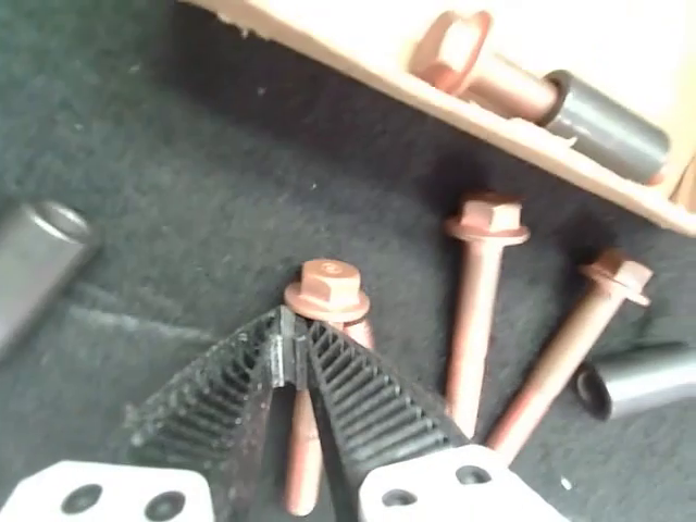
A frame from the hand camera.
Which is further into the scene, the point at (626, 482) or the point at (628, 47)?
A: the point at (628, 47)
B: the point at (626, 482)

B

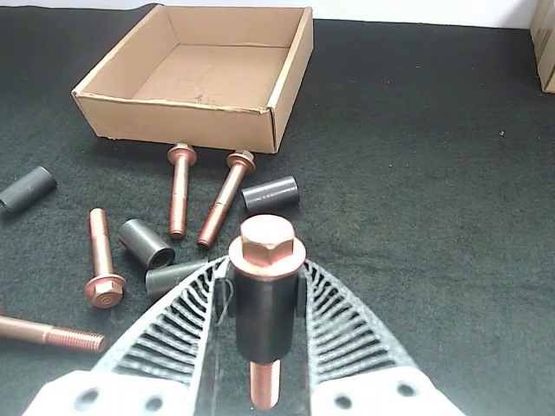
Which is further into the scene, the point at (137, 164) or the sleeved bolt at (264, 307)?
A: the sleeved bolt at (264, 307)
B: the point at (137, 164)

B

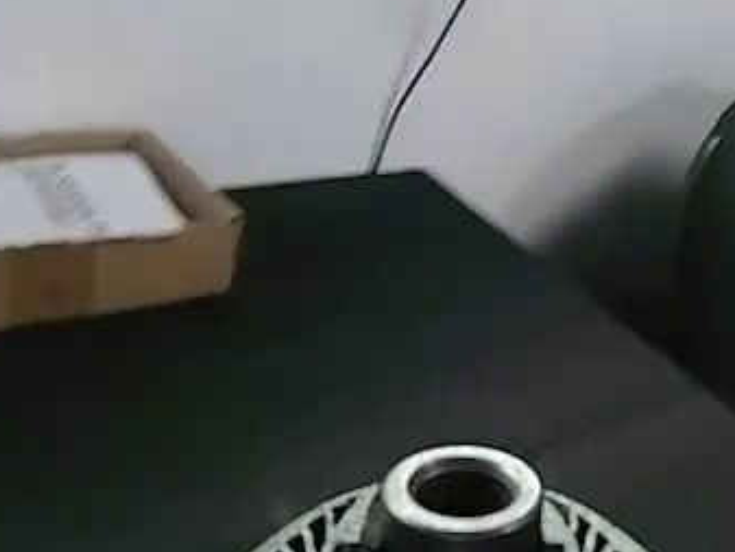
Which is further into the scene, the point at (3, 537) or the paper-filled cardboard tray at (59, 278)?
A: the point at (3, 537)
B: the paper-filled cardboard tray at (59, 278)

B

